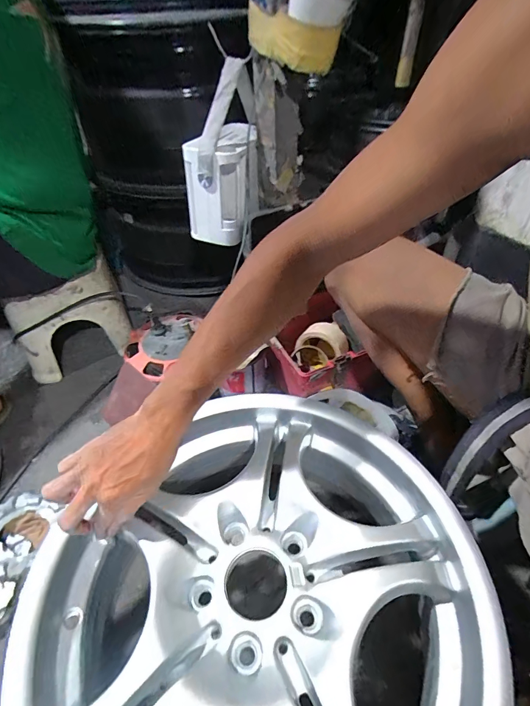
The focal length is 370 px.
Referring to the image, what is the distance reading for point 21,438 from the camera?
28.08 inches

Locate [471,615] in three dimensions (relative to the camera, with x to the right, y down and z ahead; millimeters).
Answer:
(208, 265, 373)

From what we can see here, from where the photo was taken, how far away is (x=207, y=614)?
1.266 ft

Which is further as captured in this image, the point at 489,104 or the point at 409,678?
the point at 409,678

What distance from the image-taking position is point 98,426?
2.466 feet

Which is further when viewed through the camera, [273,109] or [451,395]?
[273,109]

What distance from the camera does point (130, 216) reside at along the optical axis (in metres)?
0.903

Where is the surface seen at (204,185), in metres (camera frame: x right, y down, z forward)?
(-0.097, -0.271, 0.596)

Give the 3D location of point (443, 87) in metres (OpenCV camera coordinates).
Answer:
(0.108, -0.161, 0.224)

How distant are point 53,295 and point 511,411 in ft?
2.461

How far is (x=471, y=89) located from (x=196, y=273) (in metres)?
0.836

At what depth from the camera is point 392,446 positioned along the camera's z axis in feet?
1.562

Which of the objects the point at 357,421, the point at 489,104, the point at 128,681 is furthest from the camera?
the point at 357,421

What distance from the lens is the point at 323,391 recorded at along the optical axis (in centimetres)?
71.1

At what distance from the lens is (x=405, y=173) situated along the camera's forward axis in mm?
261

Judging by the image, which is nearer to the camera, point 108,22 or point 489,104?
point 489,104

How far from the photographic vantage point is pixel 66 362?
0.824 m

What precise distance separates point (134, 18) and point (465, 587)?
873 millimetres

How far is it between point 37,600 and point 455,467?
19.66 inches

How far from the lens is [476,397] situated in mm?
466

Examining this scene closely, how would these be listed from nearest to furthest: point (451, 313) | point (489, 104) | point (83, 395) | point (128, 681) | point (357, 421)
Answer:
point (489, 104), point (128, 681), point (451, 313), point (357, 421), point (83, 395)

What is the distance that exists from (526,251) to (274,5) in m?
0.567

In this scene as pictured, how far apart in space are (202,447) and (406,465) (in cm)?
28.0
